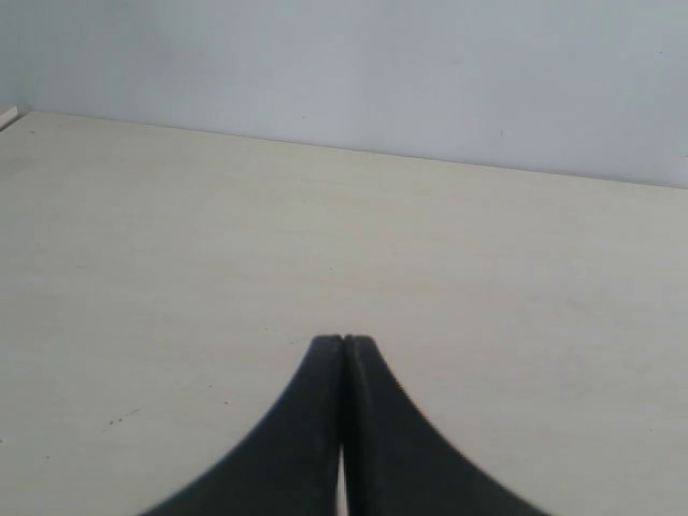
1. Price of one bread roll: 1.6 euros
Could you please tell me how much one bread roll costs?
1.6 euros
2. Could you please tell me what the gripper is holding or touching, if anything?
The gripper does not appear to be holding anything.
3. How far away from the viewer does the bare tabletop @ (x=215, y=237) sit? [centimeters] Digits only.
48.0
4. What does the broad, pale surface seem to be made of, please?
It looks like light wood.
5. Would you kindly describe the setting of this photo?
It shows a pale, empty tabletop with a plain, light grey area behind it.
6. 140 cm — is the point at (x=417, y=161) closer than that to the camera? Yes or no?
Yes.
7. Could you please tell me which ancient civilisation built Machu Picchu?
The Inca
